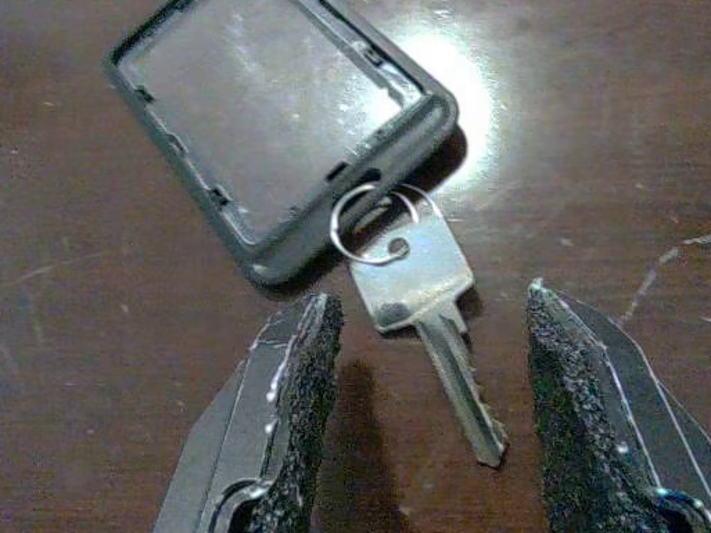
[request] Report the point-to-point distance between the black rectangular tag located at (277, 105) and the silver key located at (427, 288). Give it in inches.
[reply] 2.8
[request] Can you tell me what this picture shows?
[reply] Two dark, rough-textured gripper fingers are open around a silver key that is attached by a ring to a dark-framed clear tag on a brown surface.
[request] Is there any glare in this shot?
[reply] Yes, a bright reflection near the top
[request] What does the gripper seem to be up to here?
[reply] Apparently reaching to pick something up
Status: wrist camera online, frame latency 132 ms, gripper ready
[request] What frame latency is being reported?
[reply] 132 ms
